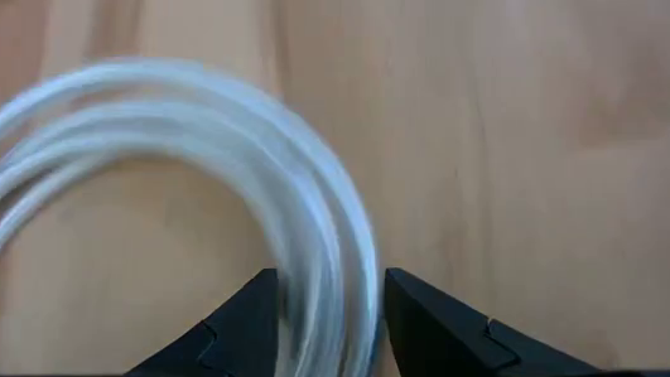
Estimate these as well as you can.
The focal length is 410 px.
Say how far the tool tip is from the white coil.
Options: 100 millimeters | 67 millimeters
67 millimeters
